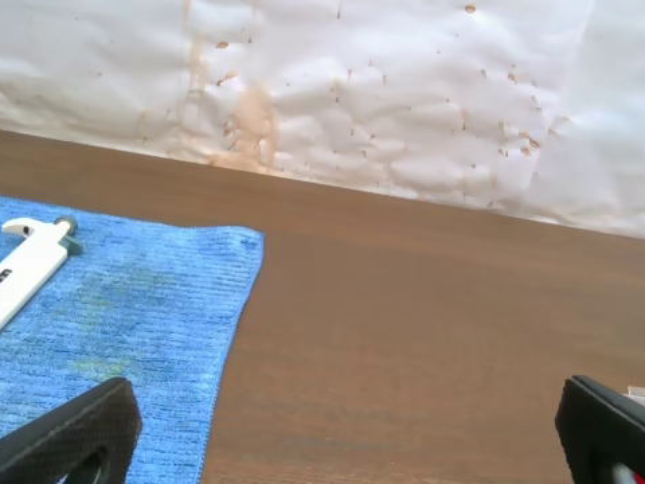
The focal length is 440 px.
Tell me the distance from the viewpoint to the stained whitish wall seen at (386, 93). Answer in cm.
Around 56cm.

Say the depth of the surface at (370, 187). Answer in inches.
About 24in.

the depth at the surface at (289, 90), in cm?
Its depth is about 56cm.

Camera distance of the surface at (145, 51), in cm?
Roughly 55cm from the viewpoint.

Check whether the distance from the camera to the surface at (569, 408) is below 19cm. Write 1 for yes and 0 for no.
1

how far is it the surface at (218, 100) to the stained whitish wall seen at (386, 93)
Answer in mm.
roughly 219mm

